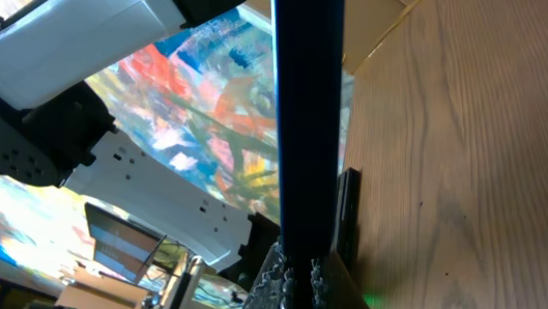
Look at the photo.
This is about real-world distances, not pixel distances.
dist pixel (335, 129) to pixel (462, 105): 16.0 inches.
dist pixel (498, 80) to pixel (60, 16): 16.4 inches.
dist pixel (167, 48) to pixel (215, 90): 7.3 inches.
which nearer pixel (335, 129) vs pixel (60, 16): Pixel (335, 129).
